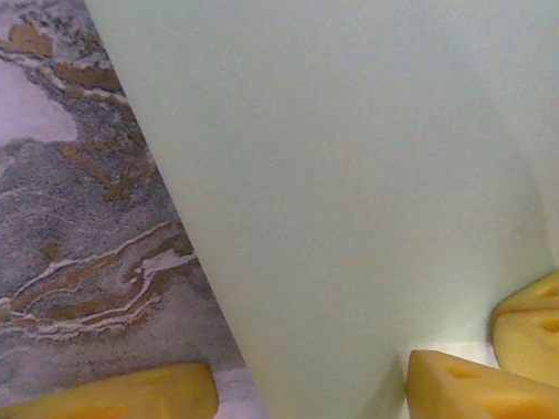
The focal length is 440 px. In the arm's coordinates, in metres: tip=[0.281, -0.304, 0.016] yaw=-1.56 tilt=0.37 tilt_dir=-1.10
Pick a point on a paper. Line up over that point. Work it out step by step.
Paper: at (354, 146)
Where the gripper would land: (295, 370)
Offset right in the picture ≈ 0.012 m
Offset up in the picture ≈ 0.048 m
Picture right, in the arm's axes = (cos(yaw), sin(yaw)) = (cos(-1.56), sin(-1.56)) = (0.011, -1.000)
Picture up, in the arm's axes = (-sin(yaw), cos(yaw)) = (1.000, 0.011)
Move = offset right × picture right + offset up × picture up = 0.012 × (0.011, -1.000) + 0.048 × (1.000, 0.011) = (0.048, -0.011) m
Goal = tip + move = (0.281, -0.304) + (0.048, -0.011) = (0.329, -0.315) m
Distance to move = √(0.048² + (-0.011)²) = 0.049 m
Already lined up (within 0.02 m)? 0.049 ≥ 0.02, so no
